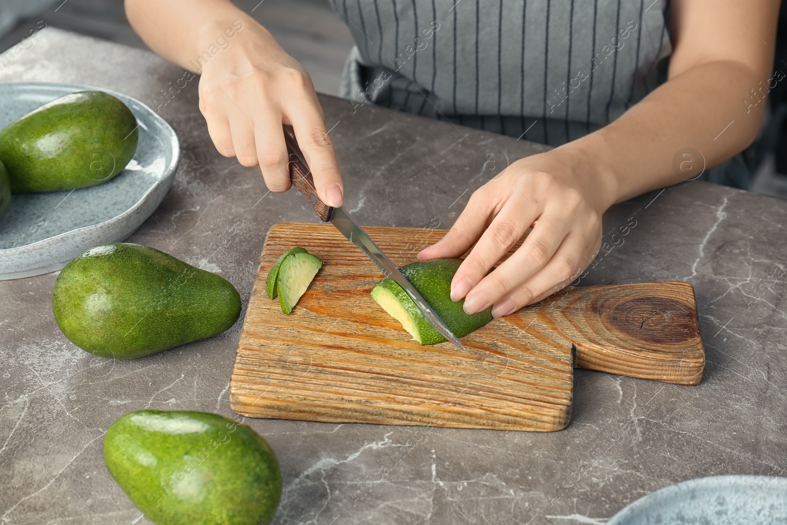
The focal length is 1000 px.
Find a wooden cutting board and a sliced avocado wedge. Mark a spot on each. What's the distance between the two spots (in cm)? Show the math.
Wooden cutting board: at (442, 376), depth ≈ 62.7 cm
Sliced avocado wedge: at (433, 295), depth ≈ 65.3 cm
Offset across the image ≈ 5.0 cm
Depth offset = 65.3 − 62.7 = 2.6 cm
Straight-line distance = √(offset across the image² + depth offset²) = √(5.0² + 2.6²) = 5.6 cm
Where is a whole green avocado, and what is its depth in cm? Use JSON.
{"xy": [138, 300], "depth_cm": 61.8}
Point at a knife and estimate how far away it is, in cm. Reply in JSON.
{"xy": [356, 233], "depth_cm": 67.3}
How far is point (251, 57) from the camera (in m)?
0.71
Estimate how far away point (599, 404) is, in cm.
63.6
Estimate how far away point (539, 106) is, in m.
0.93
